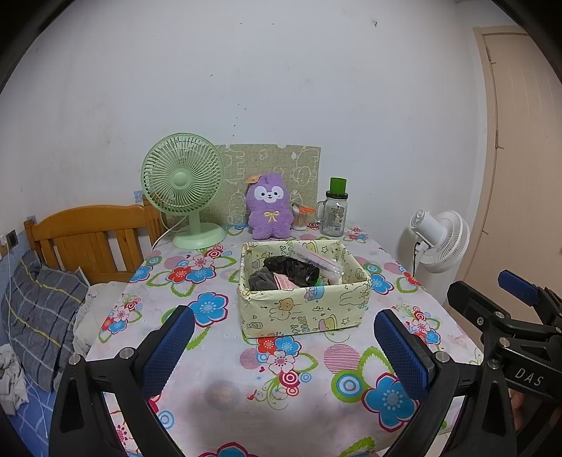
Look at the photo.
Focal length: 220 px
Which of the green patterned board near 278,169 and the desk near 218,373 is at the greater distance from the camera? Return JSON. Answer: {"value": "green patterned board"}
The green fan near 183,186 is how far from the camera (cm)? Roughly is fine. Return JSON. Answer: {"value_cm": 47}
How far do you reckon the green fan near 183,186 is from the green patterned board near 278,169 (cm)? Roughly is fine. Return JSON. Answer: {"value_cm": 35}
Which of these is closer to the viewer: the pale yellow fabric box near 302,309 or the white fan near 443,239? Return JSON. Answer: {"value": "pale yellow fabric box"}
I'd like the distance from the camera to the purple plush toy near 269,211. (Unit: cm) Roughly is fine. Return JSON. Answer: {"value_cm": 64}
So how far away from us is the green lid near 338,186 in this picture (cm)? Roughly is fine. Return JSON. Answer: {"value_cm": 63}
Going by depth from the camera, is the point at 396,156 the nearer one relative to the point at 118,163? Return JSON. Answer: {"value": false}
